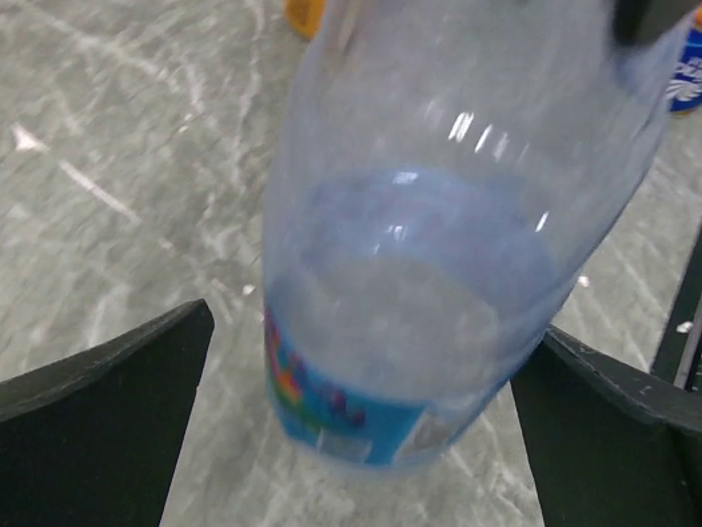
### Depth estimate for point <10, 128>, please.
323 millimetres or so.

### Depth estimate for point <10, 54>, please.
343 millimetres or so.

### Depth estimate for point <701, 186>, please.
461 millimetres or so.

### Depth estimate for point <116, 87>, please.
352 millimetres or so.

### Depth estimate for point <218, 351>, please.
300 millimetres or so.

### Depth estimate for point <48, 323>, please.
285 millimetres or so.

